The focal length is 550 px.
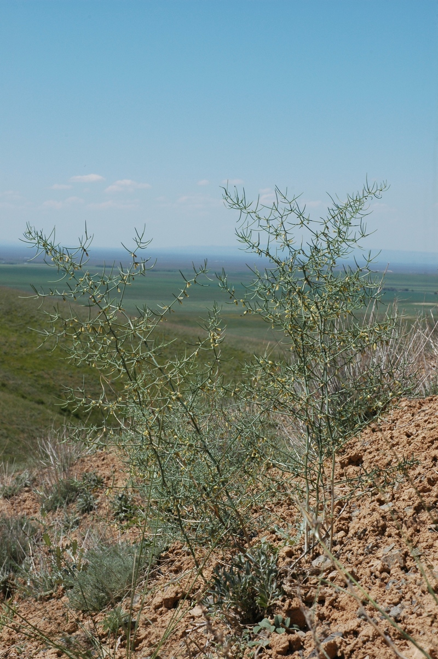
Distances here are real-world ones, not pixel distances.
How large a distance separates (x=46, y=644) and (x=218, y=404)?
78.7 inches

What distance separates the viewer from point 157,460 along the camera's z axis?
2.97 metres

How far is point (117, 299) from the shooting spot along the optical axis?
284cm

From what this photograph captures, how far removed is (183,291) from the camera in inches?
110

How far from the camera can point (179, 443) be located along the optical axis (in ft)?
9.92

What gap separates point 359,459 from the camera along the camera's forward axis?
3.80m

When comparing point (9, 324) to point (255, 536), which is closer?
point (255, 536)

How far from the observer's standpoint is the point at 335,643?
2.23m

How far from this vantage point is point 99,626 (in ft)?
10.5

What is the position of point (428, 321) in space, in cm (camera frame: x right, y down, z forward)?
(297, -11, 784)

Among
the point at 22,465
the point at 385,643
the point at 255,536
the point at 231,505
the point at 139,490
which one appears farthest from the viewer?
the point at 22,465

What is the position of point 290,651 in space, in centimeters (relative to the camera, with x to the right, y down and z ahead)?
(31, 139, 239)

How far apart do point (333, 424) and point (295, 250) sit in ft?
3.31

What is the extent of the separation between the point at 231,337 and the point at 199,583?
65.7 ft

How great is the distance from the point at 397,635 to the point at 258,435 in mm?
1319

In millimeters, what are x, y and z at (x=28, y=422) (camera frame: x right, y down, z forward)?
(-3977, 1929, 11500)

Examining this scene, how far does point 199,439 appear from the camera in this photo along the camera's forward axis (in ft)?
9.84

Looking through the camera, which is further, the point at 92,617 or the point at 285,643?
the point at 92,617

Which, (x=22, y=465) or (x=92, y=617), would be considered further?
(x=22, y=465)

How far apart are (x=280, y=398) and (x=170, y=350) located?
40.5ft

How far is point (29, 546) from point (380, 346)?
3.79m

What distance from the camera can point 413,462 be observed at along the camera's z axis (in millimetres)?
3002

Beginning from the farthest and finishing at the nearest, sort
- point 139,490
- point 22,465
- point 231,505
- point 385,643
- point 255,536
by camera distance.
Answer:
1. point 22,465
2. point 139,490
3. point 255,536
4. point 231,505
5. point 385,643
